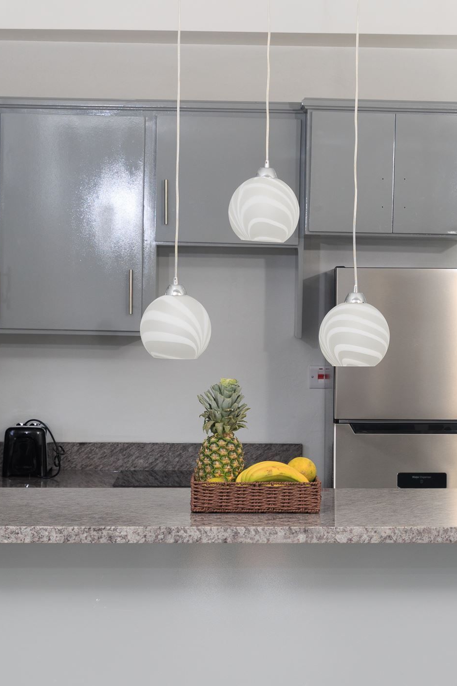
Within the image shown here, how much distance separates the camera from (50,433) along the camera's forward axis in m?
4.44

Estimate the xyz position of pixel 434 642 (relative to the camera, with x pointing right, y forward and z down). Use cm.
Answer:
(47, 250, 68)

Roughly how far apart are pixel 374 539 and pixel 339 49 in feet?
8.51

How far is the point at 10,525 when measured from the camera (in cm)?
236

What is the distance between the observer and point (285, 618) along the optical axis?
2515mm

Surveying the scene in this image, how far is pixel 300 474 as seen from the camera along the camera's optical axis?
2505 millimetres

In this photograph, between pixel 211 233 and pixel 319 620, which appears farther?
pixel 211 233

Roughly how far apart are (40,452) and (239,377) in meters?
0.82

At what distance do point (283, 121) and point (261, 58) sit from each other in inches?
18.9

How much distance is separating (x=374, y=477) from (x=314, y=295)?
2.57 feet

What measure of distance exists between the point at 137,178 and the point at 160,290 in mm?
486

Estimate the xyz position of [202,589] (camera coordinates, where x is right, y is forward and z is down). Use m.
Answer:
(-0.06, 2.52, 0.56)

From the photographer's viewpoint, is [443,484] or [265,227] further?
[443,484]

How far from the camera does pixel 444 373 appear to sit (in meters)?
3.87

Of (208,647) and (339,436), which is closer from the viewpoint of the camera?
(208,647)

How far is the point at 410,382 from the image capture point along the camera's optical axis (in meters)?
3.87

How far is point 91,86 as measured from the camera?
14.5ft

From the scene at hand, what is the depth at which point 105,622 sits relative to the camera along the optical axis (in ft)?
8.29

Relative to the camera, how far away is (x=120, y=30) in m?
4.20

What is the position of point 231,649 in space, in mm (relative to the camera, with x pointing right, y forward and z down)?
(7, 2523, 697)

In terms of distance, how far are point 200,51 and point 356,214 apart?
1.05 meters
